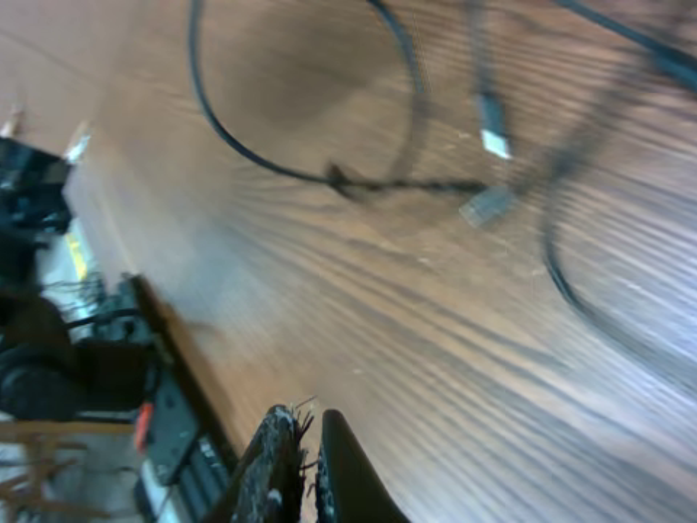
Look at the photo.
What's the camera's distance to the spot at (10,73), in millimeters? 708 mm
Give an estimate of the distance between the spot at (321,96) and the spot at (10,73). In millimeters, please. 624 mm
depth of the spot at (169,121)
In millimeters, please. 589 mm
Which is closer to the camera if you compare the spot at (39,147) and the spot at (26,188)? the spot at (39,147)
